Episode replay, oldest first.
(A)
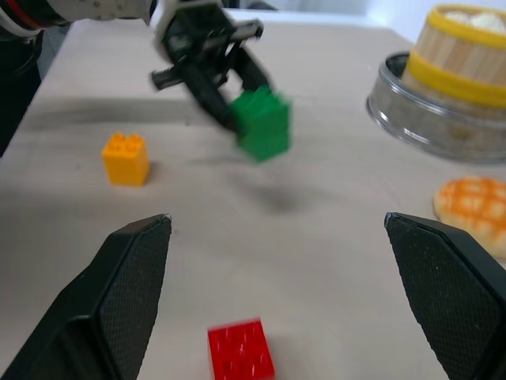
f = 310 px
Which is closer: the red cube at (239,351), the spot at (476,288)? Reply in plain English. The nearer one is the spot at (476,288).
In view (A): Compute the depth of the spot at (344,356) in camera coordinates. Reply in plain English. Maybe 19.1 centimetres.
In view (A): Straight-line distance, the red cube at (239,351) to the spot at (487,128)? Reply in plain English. About 37.8 centimetres.
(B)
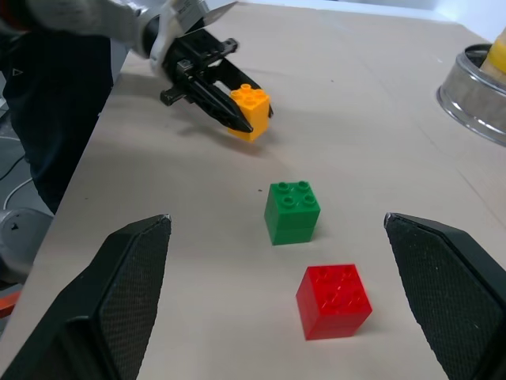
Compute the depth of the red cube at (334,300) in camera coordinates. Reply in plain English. Roughly 17.4 centimetres from the viewpoint.
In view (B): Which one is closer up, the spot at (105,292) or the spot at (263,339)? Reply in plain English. The spot at (105,292) is closer to the camera.
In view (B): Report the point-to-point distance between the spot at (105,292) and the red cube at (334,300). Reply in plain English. Somewhere around 14.3 centimetres.
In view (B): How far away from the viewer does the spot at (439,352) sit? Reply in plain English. 7.5 centimetres.
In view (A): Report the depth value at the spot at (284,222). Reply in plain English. 26.9 centimetres from the camera.
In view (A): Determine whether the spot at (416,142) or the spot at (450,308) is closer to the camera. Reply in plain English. It looks like the spot at (450,308) is nearer.
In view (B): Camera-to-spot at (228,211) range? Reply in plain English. Roughly 25.1 centimetres from the viewpoint.
